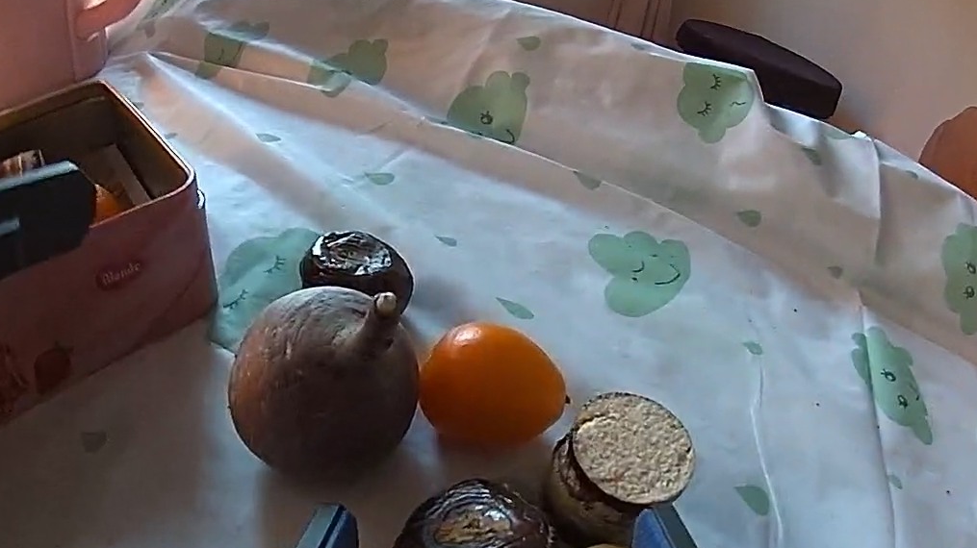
Moving the pink tin box @ [33, 326] the greatest distance sideways to touch a side border, which border, left or right, would it touch? Answer: Right
If something struck the big brown round fruit @ [323, 379] on its right as seen in the photo, would the big brown round fruit @ [323, 379] move toward the middle or the edge of the frame? Answer: The edge
If a robot asked for the item further left, in the camera's view, chose wrongly, which did it take, the big brown round fruit @ [323, 379] or the orange fruit @ [490, 384]? Answer: The orange fruit
